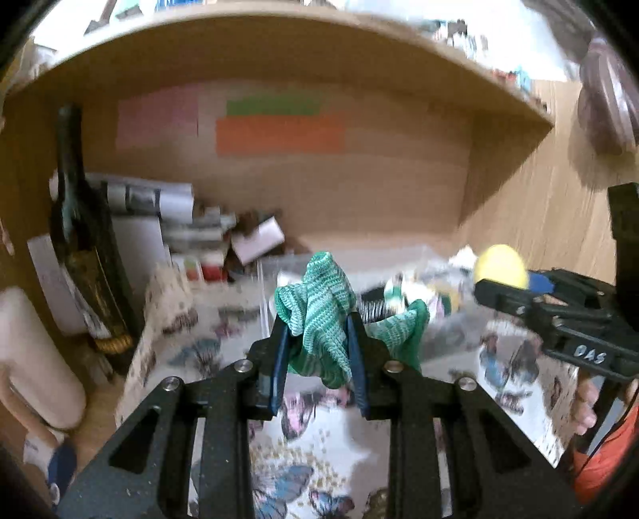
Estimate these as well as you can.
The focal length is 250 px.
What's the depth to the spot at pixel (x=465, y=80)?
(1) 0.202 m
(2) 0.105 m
1
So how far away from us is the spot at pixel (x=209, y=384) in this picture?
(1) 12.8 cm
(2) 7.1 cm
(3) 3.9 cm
2
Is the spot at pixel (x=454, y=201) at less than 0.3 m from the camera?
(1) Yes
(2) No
2
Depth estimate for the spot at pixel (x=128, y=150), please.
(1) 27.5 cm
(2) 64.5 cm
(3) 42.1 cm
1
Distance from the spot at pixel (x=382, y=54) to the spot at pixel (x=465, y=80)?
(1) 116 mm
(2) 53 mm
1
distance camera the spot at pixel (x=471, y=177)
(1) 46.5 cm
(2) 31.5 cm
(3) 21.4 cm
1
